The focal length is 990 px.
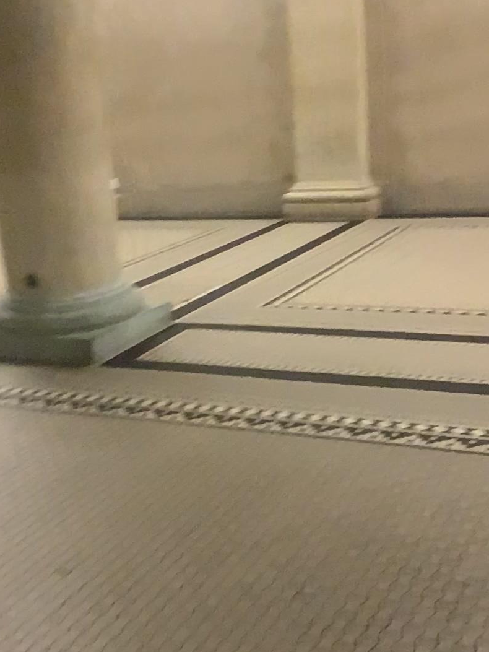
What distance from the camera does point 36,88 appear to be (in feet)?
13.8

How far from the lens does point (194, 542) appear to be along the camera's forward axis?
2.65 meters

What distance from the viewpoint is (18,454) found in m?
3.35

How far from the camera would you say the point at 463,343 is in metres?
4.14

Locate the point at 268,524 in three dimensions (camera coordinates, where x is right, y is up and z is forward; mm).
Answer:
(67, -548, 2729)

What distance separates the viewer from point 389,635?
2.14 m

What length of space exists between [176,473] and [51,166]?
6.01 feet

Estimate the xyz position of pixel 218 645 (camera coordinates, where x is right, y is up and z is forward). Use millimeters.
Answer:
(-58, -697, 2156)

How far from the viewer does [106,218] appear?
458cm

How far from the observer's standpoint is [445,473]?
9.77 feet

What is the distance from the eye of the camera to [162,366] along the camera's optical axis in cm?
417

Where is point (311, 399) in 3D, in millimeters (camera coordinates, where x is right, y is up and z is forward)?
(246, -272, 3683)

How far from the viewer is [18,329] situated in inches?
173
